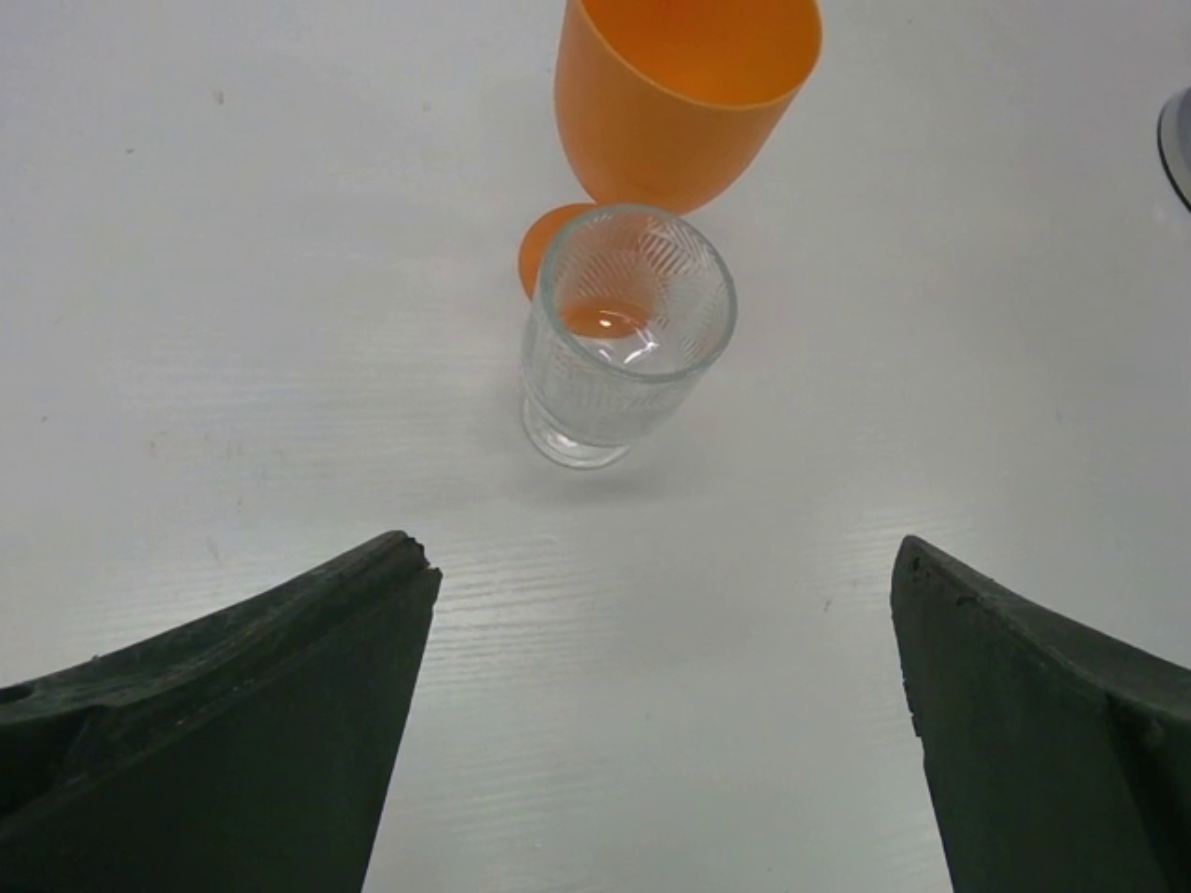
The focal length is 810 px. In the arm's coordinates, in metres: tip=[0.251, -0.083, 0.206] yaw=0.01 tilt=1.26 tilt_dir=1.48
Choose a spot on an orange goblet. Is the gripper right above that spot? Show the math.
Orange goblet: at (669, 45)
Where the gripper would land: (532, 657)
Offset right in the picture: about 0.021 m
Offset up in the picture: about 0.207 m
Picture right, in the arm's axes = (cos(yaw), sin(yaw)) = (cos(0.01), sin(0.01)) = (1.000, 0.010)
Picture up, in the arm's axes = (-sin(yaw), cos(yaw)) = (-0.010, 1.000)
Move = offset right * picture right + offset up * picture up = 0.021 * (1.000, 0.010) + 0.207 * (-0.010, 1.000) = (0.019, 0.207) m
Target = tip + move = (0.251, -0.083) + (0.019, 0.207) = (0.270, 0.124) m
Distance to move = sqrt(0.019^2 + 0.207^2) = 0.208 m
Lined up (within 0.02 m)? 0.208 >= 0.02, so no
